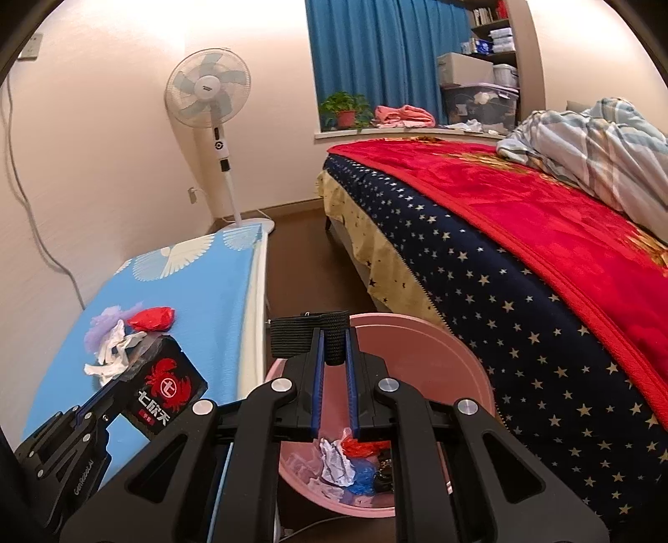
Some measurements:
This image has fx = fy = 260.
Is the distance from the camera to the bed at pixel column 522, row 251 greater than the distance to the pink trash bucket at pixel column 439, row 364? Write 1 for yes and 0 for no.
0
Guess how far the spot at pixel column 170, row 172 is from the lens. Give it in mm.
Roughly 957 mm.
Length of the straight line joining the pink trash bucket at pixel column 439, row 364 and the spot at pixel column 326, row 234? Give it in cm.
About 113.8 cm.
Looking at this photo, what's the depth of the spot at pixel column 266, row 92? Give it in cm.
Approximately 120.7 cm.
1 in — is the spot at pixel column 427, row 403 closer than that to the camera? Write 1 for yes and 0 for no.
0
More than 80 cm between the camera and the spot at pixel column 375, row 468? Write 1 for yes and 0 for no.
0
